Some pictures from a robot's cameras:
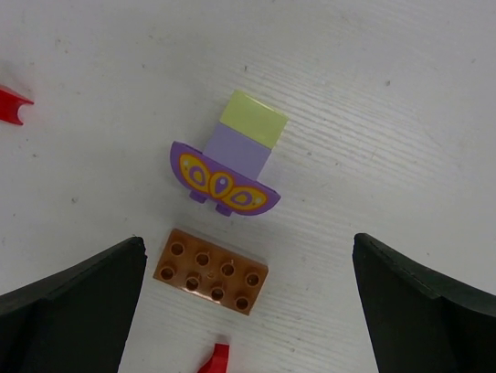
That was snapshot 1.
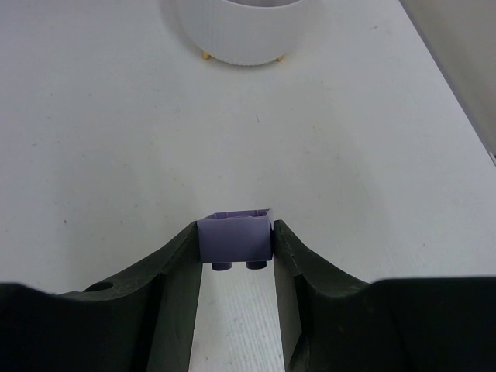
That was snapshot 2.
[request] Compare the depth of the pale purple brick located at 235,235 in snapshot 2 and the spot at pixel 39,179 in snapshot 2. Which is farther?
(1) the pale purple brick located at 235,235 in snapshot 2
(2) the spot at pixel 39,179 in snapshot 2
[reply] 2
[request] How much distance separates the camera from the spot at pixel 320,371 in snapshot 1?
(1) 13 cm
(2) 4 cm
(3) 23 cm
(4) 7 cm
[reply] 3
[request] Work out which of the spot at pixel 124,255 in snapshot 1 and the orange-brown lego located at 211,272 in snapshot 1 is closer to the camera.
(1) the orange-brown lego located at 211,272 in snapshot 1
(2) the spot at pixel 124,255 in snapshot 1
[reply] 2
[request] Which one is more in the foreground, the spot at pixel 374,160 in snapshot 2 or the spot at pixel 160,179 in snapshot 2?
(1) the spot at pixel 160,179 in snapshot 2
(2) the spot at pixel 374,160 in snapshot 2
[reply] 1
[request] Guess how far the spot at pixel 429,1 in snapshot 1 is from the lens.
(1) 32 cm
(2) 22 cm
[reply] 2
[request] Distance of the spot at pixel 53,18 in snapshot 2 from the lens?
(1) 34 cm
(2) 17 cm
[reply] 1
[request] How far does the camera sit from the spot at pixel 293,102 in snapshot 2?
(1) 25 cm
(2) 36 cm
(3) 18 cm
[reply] 2
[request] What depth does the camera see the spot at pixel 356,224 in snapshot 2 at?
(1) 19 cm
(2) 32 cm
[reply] 2
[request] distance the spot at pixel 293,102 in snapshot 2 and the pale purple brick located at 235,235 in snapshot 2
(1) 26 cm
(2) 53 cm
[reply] 1
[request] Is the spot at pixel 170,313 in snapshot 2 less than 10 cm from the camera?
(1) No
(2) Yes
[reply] 2
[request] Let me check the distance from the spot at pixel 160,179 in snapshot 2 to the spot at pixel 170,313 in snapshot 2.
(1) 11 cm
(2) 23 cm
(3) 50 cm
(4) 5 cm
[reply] 2
